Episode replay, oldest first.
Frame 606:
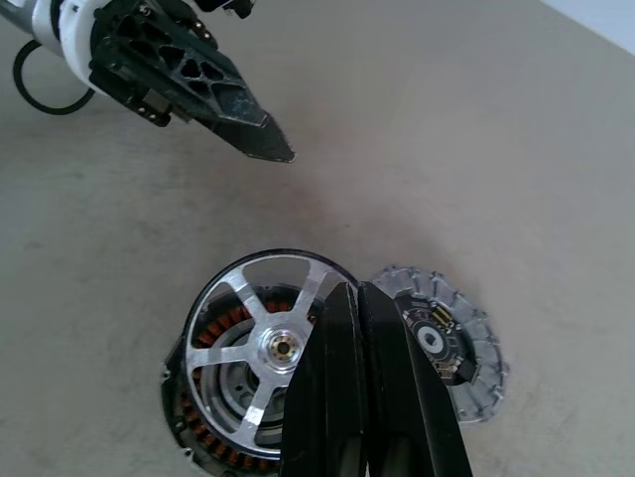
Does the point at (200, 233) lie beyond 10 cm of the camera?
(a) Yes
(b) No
(a) Yes
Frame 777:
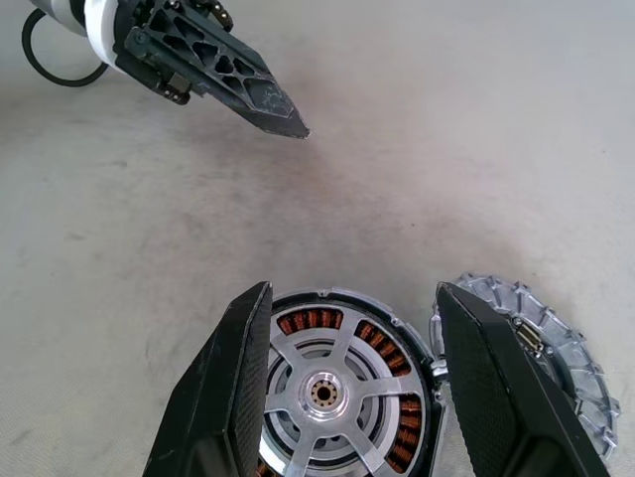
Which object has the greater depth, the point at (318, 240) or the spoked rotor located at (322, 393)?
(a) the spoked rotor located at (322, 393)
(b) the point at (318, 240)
(b) the point at (318, 240)
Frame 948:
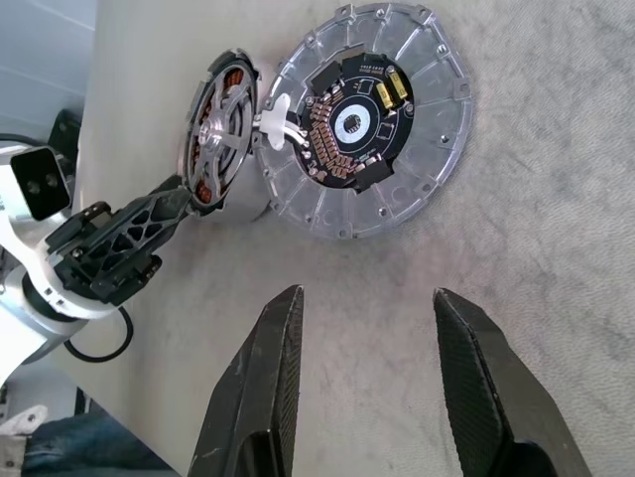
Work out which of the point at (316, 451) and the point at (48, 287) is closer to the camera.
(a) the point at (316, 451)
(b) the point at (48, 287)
(a) the point at (316, 451)
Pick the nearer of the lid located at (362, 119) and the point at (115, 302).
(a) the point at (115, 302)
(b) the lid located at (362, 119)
(b) the lid located at (362, 119)
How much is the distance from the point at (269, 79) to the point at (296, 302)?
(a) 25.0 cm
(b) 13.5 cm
(b) 13.5 cm
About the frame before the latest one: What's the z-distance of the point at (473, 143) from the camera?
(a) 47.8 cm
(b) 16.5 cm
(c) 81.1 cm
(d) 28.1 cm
(d) 28.1 cm
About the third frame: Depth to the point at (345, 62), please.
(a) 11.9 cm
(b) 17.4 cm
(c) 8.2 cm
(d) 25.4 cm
(b) 17.4 cm
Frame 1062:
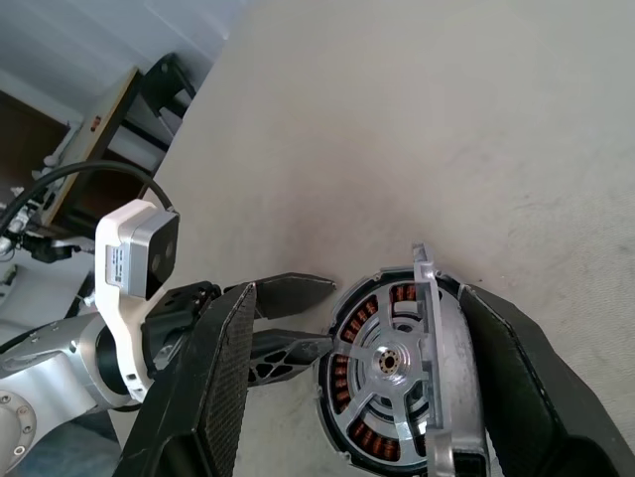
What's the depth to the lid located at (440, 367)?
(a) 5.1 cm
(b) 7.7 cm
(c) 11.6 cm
(b) 7.7 cm
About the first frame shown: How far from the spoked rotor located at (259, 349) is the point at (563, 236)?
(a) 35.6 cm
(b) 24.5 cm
(b) 24.5 cm
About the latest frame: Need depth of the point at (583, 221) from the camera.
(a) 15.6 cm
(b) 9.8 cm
(a) 15.6 cm
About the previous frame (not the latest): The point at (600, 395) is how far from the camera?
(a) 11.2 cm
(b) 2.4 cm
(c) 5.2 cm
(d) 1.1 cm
(a) 11.2 cm
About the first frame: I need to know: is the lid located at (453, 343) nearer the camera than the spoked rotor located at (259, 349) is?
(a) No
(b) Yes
(a) No
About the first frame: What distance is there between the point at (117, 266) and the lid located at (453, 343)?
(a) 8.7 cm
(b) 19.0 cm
(b) 19.0 cm
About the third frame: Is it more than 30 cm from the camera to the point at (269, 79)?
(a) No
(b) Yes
(a) No
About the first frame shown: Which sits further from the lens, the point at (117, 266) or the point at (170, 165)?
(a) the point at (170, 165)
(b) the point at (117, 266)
(a) the point at (170, 165)
